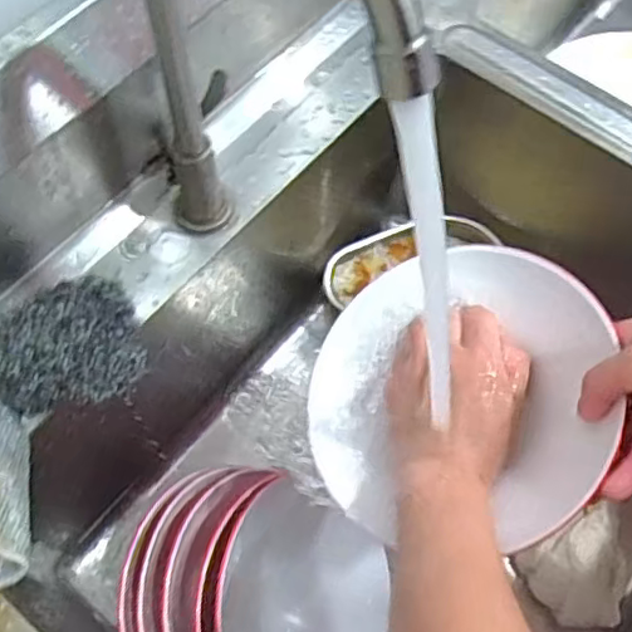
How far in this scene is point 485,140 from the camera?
0.646 m

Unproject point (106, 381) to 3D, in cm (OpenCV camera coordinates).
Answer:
(-12.9, 4.0, 44.7)

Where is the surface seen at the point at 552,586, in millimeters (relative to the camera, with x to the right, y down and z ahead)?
(198, 226, 613)

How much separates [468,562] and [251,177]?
30.9 centimetres

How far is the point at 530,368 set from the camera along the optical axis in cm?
48.0

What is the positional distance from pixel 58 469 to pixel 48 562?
7.9 centimetres

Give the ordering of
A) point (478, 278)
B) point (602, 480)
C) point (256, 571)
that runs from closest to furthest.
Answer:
point (602, 480), point (478, 278), point (256, 571)

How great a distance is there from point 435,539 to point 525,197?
0.393 metres

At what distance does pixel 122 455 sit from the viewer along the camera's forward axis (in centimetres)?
66.1

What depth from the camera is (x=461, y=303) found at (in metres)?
0.503

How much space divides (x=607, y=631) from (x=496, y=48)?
1.620 feet

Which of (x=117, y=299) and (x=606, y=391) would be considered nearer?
(x=606, y=391)

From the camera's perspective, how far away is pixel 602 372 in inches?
16.09

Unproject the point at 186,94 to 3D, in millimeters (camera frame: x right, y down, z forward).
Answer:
(-75, -128, 422)

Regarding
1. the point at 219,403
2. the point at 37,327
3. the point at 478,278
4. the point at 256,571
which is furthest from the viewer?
the point at 219,403

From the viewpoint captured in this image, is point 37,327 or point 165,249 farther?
point 165,249

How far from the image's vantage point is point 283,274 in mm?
755

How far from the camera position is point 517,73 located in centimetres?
58.6

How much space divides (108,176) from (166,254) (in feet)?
0.217

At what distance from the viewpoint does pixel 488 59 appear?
23.29 inches

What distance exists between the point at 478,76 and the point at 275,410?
0.353 m

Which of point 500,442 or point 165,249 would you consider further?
point 165,249

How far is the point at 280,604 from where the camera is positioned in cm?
60.6
